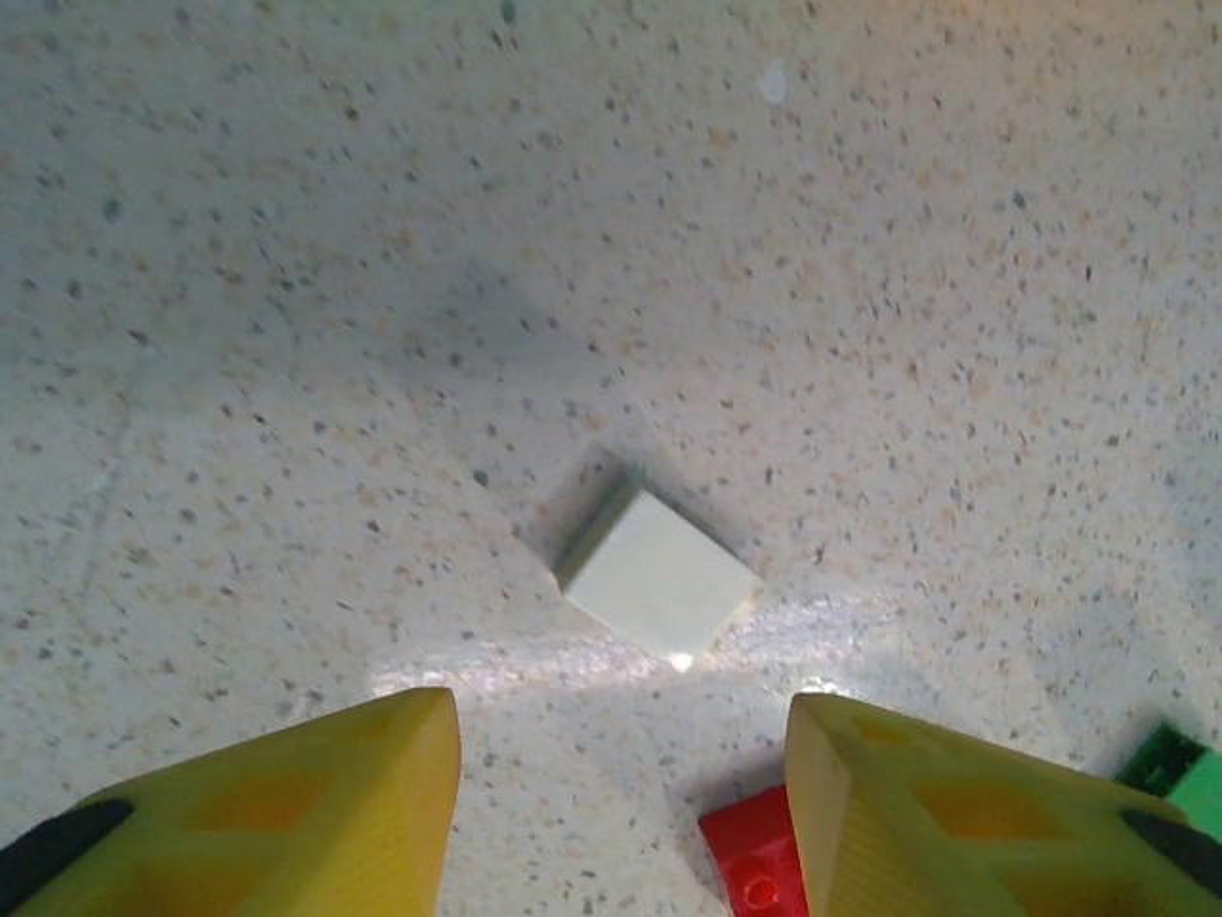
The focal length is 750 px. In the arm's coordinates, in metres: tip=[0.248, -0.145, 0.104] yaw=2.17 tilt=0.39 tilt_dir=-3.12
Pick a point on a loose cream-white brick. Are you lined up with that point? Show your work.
Loose cream-white brick: at (653, 575)
Going straight down, the gripper lands at: (540, 540)
Error right in the image ≈ 0.025 m
Error up in the image ≈ -0.006 m
Image right, in the arm's axes = (cos(yaw), sin(yaw)) = (cos(2.17), sin(2.17)) = (-0.564, 0.826)
Image up, in the arm's axes = (-sin(yaw), cos(yaw)) = (-0.826, -0.564)
Move = error right * image right + error up * image up = 0.025 * (-0.564, 0.826) + (-0.006) * (-0.826, -0.564) = (-0.009, 0.024) m
Target = tip + move = (0.248, -0.145) + (-0.009, 0.024) = (0.239, -0.121) m
Length of the move = sqrt((-0.009)^2 + 0.024^2) = 0.026 m
Lined up (within 0.02 m)? 0.026 >= 0.02, so no
